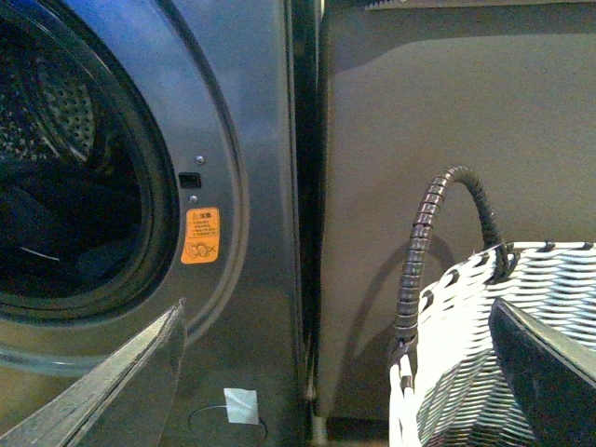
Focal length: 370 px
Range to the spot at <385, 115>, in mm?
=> 296mm
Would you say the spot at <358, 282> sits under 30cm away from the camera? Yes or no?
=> No
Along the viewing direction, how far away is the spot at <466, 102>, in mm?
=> 284mm
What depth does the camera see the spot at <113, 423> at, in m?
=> 0.069m
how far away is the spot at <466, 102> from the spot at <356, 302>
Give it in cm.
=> 22.2cm
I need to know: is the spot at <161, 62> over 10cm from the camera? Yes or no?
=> Yes
